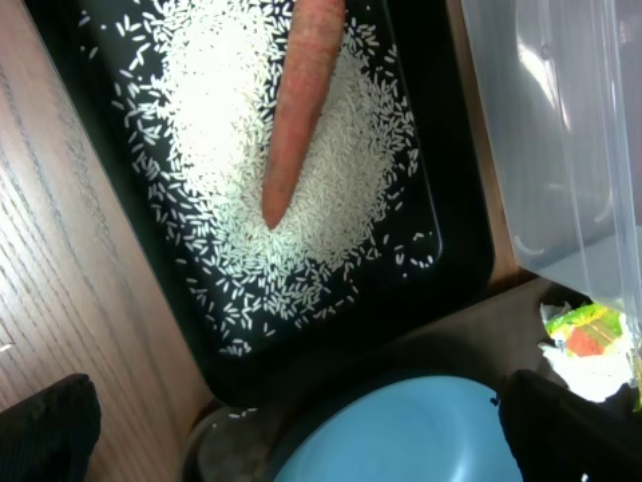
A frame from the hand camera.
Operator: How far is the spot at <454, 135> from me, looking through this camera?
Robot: approximately 26.2 centimeters
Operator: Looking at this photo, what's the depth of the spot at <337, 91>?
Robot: approximately 25.2 centimeters
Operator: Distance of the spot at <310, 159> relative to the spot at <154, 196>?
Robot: approximately 9.1 centimeters
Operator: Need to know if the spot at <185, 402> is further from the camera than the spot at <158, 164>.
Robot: yes
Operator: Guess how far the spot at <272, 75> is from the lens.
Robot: approximately 23.7 centimeters
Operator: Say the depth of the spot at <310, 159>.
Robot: approximately 25.7 centimeters
